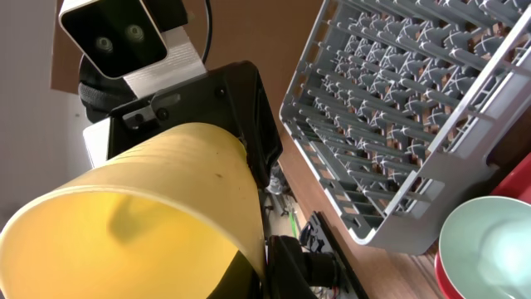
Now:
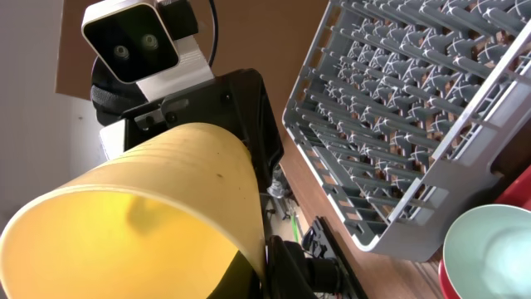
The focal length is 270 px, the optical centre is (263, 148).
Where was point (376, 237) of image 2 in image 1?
[372, 230]
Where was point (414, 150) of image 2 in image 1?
[410, 144]
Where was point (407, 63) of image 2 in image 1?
[404, 57]
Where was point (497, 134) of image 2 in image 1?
[493, 126]
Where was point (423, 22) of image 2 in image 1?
[420, 14]
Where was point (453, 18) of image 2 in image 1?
[450, 10]
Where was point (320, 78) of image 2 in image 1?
[317, 73]
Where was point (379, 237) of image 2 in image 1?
[376, 230]
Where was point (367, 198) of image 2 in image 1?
[364, 192]
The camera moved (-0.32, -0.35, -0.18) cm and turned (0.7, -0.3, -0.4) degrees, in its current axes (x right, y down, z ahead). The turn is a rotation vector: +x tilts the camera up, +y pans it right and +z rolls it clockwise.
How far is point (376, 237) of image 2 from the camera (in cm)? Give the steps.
In image 1: (372, 230)
Lens distortion: small
Corrected for the turn = (372, 230) rotated by (-0.7, 0.3, 0.4) degrees = (373, 235)
Disparity in x = 373 - 376 = -3 px, too small to triangulate
Depth ~ 35.7 cm
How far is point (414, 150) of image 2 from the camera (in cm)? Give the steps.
In image 1: (410, 144)
Lens distortion: small
Corrected for the turn = (410, 144) rotated by (-0.7, 0.3, 0.4) degrees = (412, 148)
Disparity in x = 412 - 414 = -2 px, too small to triangulate
Depth ~ 43.9 cm
